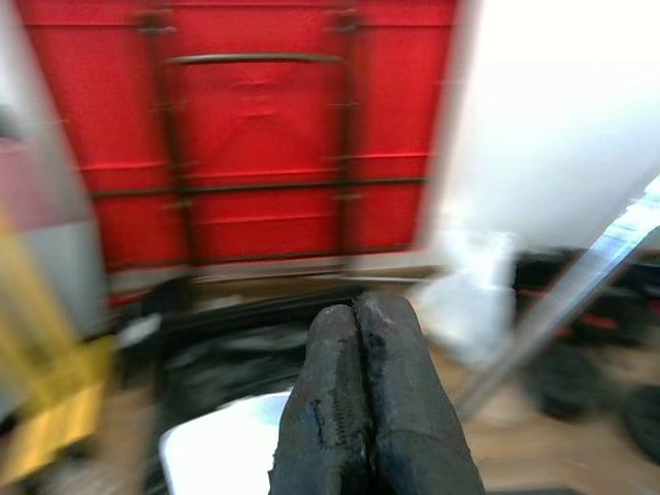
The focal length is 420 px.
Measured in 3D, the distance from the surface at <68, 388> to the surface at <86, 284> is 27.4 cm.
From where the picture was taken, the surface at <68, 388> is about 96.5 cm away.
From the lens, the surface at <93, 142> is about 90.1 cm away.
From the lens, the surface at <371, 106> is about 94.5 cm away.
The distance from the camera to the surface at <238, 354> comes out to 85.4 cm.
